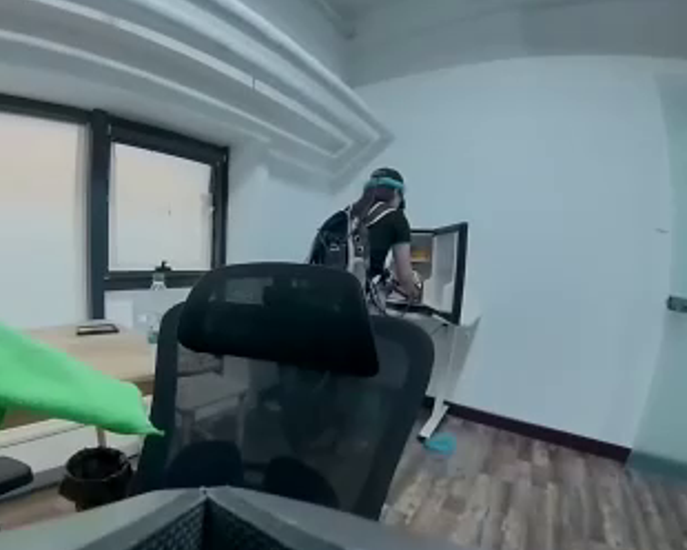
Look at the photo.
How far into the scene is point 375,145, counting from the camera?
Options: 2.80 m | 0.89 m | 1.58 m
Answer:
2.80 m
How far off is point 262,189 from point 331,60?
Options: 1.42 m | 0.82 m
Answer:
1.42 m
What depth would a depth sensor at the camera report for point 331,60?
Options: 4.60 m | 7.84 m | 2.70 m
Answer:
2.70 m
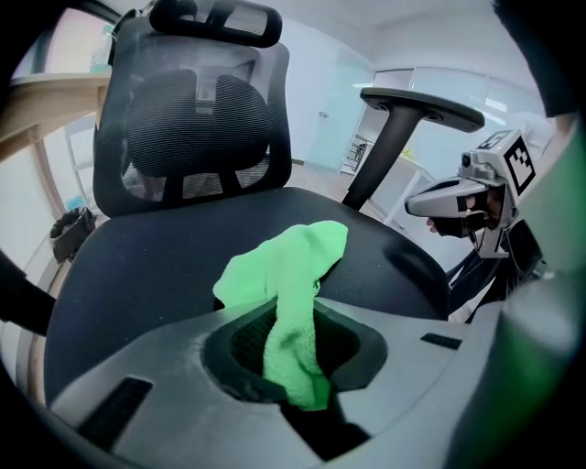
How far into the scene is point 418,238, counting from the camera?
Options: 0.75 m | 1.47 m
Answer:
1.47 m
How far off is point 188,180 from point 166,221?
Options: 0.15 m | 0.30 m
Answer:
0.15 m
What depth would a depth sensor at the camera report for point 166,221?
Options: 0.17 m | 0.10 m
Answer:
0.17 m
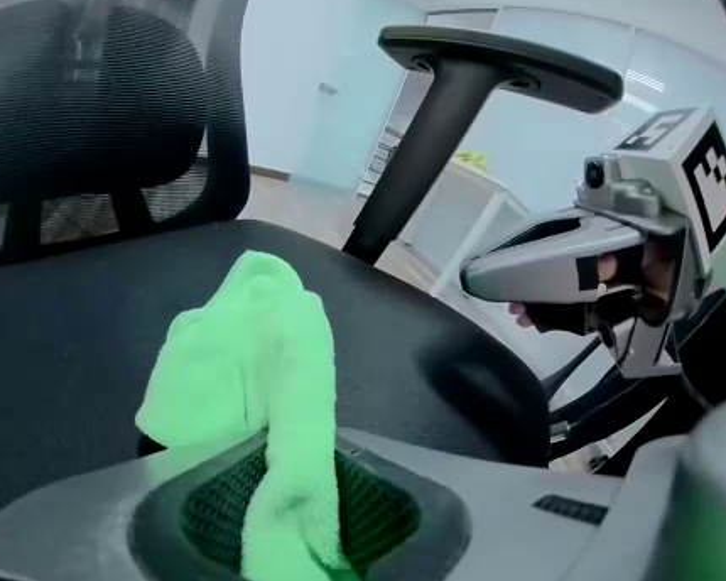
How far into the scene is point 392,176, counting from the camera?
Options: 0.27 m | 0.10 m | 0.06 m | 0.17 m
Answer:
0.27 m
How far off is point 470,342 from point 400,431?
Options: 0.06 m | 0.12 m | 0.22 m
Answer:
0.12 m
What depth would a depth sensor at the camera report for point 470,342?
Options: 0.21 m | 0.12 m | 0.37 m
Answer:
0.21 m
